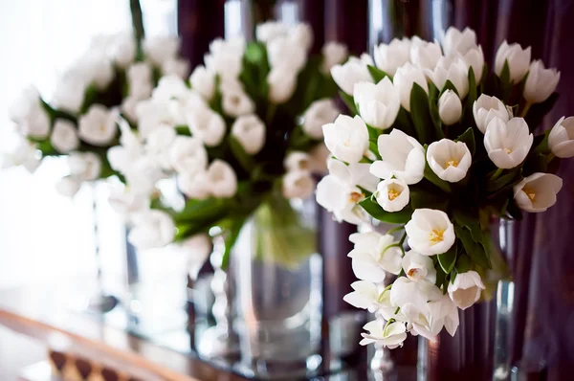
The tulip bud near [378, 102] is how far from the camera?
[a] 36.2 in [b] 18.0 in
a
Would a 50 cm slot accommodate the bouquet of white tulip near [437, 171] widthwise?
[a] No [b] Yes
b
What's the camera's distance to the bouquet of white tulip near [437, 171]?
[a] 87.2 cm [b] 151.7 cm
a
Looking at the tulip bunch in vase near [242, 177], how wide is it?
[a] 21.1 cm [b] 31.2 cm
b
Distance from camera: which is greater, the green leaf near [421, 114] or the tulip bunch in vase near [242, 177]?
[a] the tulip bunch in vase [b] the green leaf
a
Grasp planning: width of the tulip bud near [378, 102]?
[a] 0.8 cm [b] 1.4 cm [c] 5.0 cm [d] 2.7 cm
c
